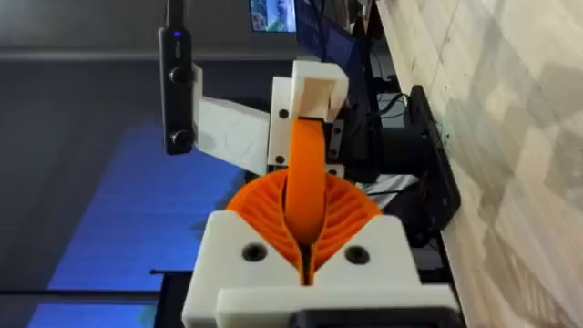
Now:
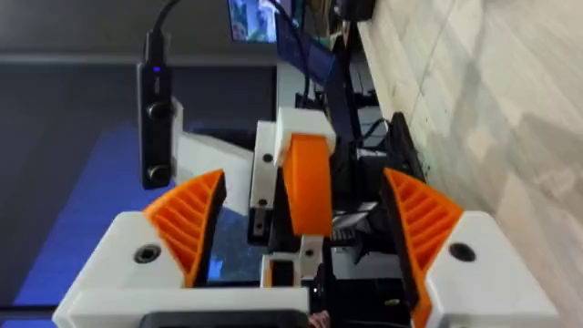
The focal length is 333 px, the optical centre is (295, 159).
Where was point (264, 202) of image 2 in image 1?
[282, 159]
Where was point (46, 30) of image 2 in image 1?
[76, 28]
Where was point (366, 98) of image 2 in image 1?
[386, 83]
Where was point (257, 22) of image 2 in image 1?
[277, 11]
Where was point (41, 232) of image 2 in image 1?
[72, 220]
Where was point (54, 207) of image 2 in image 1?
[84, 196]
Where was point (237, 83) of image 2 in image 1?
[257, 76]
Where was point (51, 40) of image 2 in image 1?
[80, 37]
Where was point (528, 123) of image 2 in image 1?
[550, 70]
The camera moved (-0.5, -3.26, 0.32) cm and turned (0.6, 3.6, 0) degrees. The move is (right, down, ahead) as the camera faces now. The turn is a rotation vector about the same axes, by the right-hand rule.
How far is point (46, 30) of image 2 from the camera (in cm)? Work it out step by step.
Same point in image 1: (76, 28)
Lens distortion: small
With the camera's turn undone = (76, 28) rotated by (-0.6, -3.6, 0) degrees = (46, 26)
Disparity in y = 26 - 30 = -4 px, too small to triangulate
Depth ≈ 239.3 cm
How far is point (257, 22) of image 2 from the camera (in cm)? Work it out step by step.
Same point in image 1: (277, 11)
Lens distortion: small
With the camera's turn undone = (277, 11) rotated by (-0.6, -3.6, 0) degrees = (256, 14)
Disparity in y = 14 - 22 = -8 px, too small to triangulate
Depth ≈ 139.2 cm
